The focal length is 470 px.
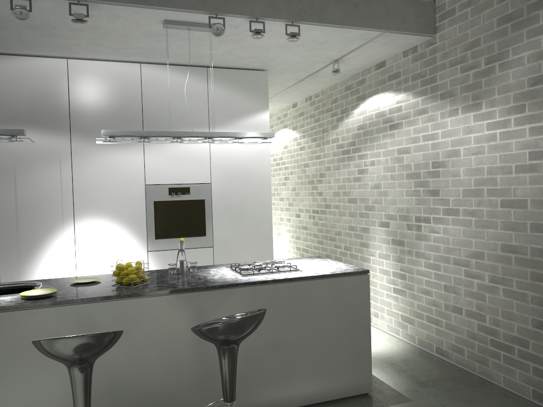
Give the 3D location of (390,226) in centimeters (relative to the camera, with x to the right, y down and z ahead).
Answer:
(129, 24, 511)

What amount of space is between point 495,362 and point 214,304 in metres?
2.34

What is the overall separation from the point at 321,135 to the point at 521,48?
337 cm

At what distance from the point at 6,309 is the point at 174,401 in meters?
1.22

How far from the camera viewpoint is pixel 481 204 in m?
3.87

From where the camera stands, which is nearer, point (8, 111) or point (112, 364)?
point (112, 364)

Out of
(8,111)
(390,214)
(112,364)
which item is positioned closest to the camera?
(112,364)

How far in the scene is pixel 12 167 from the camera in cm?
449

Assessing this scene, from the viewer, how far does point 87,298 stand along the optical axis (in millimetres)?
2959

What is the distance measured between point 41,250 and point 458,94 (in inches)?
163

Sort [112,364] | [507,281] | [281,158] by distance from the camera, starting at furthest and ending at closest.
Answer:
[281,158] > [507,281] > [112,364]

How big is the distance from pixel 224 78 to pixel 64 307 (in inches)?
123

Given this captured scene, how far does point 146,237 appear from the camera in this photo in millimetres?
4922

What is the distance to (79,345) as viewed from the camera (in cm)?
235

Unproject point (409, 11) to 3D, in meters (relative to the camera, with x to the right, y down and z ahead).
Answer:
(1.24, -1.72, 4.22)

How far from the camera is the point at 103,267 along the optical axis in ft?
15.7

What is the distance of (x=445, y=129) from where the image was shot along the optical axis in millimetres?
4244

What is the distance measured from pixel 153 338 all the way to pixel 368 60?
11.9 ft

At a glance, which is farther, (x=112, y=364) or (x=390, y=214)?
(x=390, y=214)

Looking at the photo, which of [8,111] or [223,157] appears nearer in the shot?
[8,111]

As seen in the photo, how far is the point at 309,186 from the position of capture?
23.1 feet

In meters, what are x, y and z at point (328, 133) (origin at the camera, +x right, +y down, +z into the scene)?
(0.78, -0.95, 6.40)

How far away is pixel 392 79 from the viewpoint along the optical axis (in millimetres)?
4974
